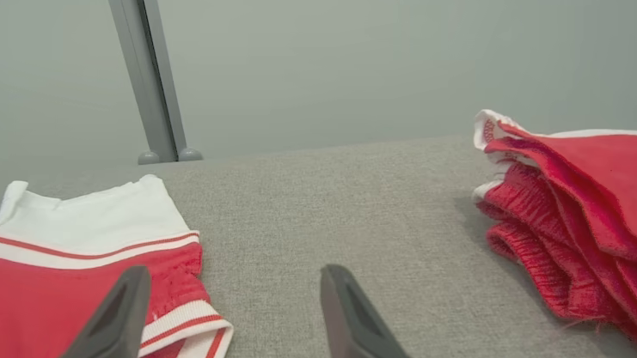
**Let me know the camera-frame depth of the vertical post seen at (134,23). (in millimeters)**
603 mm.

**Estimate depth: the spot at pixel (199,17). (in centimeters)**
60.4 cm.

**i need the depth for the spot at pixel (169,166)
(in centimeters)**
35.9 cm.

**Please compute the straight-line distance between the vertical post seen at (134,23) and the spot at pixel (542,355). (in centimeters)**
62.4 cm.

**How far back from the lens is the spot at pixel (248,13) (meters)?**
0.609 m.

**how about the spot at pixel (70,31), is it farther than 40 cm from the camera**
Yes.

